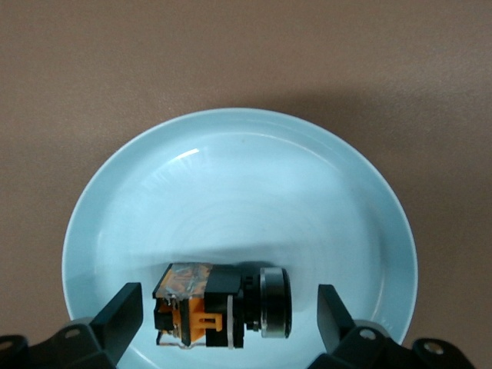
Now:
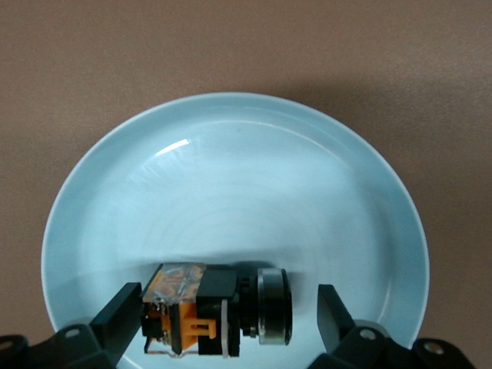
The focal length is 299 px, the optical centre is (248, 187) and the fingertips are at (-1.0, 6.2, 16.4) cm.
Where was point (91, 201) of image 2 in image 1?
[107, 206]
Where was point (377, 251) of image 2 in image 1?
[370, 253]
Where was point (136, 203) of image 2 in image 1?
[148, 207]
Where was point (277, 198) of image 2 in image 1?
[277, 203]
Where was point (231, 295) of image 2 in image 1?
[236, 292]
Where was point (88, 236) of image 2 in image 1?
[104, 238]
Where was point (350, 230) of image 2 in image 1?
[345, 232]
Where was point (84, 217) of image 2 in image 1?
[100, 221]
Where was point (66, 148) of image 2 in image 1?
[84, 157]
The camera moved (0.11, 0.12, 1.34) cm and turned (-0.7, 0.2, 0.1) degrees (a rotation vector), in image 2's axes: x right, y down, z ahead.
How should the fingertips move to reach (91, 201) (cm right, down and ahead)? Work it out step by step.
Match in image 1: (107, 206)
Lens distortion: small
Without the rotation = (107, 206) rotated by (0.7, -0.2, -0.1) degrees = (106, 203)
Disparity in x = 106 − 91 = 15 px
Pixels from centre = 106 − 248 = -142 px
Depth = (focal length × move right − pixels from centre × move ahead) ÷ disparity = (299 × 0.11 − (-142) × 1.34) ÷ 15 = (32.89 − (-190.28)) ÷ 15 = 223.17 ÷ 15 = 14.9 cm
Right of the camera = (x − centre x) × depth ÷ focal length = (91 − 248) × 14.9 ÷ 299 = -7.8 cm
Down from the camera = (y − centre y) × depth ÷ focal length = (201 − 187) × 14.9 ÷ 299 = 0.7 cm
Offset = (right, down, depth) − fingertips = (-7.8, 0.7, 14.9) − (-1.0, 6.2, 16.4) = (-6.8, -5.5, -1.5) cm
Between the fingers? no
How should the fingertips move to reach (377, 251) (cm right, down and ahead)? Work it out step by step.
Match in image 1: (370, 253)
Lens distortion: small
Without the rotation = (370, 253) rotated by (0.7, -0.2, -0.1) degrees = (369, 249)
Disparity in x = 369 − 377 = -8 px, too small to triangulate
Depth ≈ 14.9 cm
Right of the camera = (x − centre x) × depth ÷ focal length = (377 − 248) × 14.9 ÷ 299 = 6.4 cm
Down from the camera = (y − centre y) × depth ÷ focal length = (251 − 187) × 14.9 ÷ 299 = 3.2 cm
Offset = (right, down, depth) − fingertips = (6.4, 3.2, 14.9) − (-1.0, 6.2, 16.4) = (7.4, -3.0, -1.5) cm
Between the fingers? no
